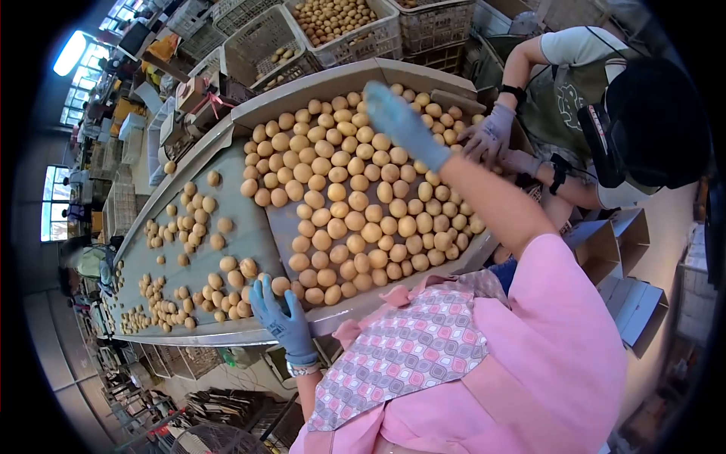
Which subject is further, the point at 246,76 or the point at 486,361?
the point at 246,76

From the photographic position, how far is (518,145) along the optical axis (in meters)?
0.68

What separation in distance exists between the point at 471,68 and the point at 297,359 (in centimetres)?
135.9

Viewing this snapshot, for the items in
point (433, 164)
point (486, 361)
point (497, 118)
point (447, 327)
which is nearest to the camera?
point (486, 361)

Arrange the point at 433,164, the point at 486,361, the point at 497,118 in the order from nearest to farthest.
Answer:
the point at 486,361
the point at 433,164
the point at 497,118

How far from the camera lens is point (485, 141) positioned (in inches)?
19.54

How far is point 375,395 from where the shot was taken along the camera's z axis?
204 millimetres

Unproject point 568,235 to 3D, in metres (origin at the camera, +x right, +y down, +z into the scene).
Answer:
(1.103, 0.025, 0.944)

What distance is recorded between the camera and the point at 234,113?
0.46m

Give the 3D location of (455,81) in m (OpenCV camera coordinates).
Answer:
(0.222, -0.390, 0.484)

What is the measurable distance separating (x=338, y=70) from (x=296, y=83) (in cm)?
10.9

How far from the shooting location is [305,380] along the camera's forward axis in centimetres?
38.6

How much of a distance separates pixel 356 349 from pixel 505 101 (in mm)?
622

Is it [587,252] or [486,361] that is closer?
[486,361]

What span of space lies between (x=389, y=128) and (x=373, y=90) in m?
0.09

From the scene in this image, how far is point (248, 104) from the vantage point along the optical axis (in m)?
0.46

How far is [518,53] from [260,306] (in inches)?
33.16

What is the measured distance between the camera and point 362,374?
25.1cm

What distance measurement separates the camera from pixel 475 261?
48.7 cm

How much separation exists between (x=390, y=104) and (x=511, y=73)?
36.8cm

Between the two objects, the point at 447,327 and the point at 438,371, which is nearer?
the point at 438,371

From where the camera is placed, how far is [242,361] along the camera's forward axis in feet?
3.60

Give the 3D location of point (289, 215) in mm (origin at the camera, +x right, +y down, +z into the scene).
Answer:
(-201, -40, 555)
